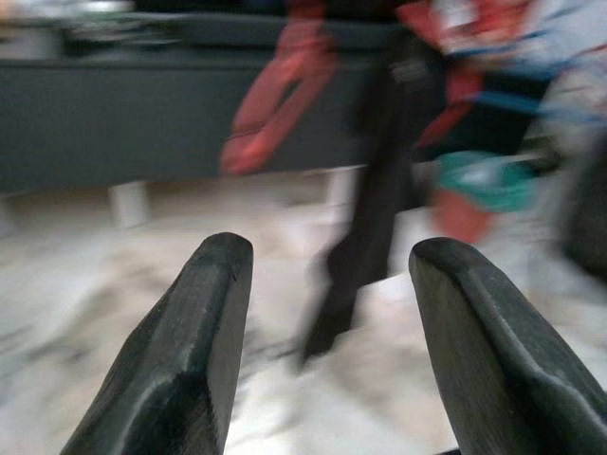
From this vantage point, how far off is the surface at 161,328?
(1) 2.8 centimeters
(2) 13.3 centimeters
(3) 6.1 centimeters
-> (3)
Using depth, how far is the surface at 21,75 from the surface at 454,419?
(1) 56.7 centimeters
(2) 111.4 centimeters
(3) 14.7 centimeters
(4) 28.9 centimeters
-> (2)
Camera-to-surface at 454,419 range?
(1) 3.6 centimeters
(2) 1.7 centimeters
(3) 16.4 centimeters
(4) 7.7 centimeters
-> (4)
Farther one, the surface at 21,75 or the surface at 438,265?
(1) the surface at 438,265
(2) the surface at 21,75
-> (2)
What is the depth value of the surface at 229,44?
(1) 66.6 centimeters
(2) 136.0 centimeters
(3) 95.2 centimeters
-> (3)
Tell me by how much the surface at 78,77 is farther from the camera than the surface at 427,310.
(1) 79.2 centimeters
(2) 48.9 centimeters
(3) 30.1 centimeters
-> (1)
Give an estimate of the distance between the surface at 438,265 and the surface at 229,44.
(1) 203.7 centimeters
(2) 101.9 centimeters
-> (2)
